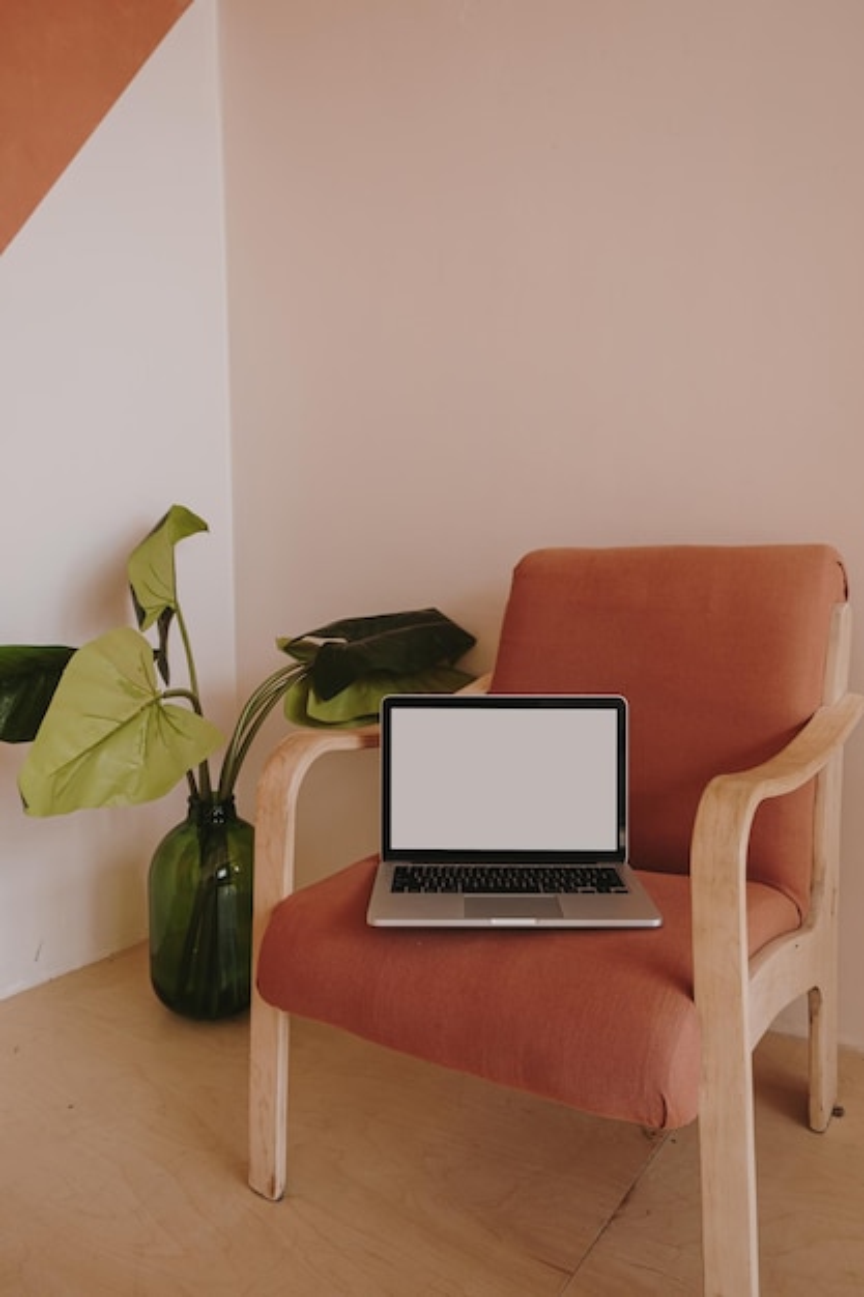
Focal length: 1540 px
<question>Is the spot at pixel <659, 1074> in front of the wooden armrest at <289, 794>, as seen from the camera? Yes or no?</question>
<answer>Yes</answer>
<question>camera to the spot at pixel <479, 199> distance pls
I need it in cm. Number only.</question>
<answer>246.3</answer>
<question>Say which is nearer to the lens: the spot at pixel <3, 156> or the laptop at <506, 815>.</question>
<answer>laptop at <506, 815></answer>
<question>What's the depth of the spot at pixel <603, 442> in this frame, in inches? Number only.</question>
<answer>93.6</answer>
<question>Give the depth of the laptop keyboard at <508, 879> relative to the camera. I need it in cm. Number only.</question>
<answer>184.7</answer>
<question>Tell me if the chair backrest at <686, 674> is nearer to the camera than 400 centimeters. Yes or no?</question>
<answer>Yes</answer>
